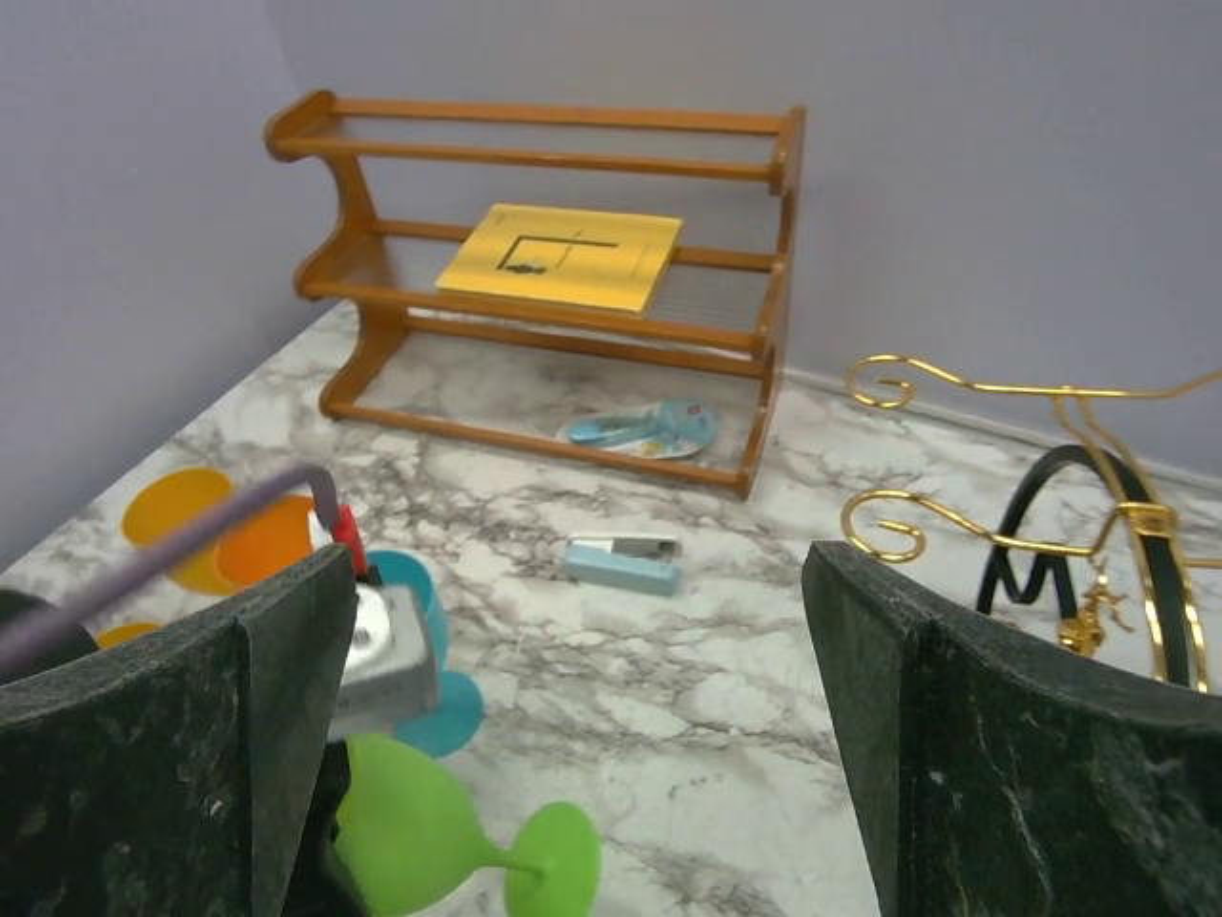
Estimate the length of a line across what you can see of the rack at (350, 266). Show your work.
Real size ≈ 49.3 cm
Edge pixels: (295, 284), (787, 302)
Size in the image = √((787 - 295)² + (302 - 284)²) = 492 px
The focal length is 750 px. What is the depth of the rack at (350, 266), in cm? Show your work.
Distance = focal length · real size / size in the image = 750 · 49.3 / 492 = 75.2 cm
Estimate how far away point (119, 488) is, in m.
0.826
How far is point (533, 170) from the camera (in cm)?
85.0
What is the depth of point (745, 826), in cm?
52.5
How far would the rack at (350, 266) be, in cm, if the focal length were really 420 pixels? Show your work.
Distance = focal length · real size / size in the image = 420 · 49.3 / 492 = 42.1 cm
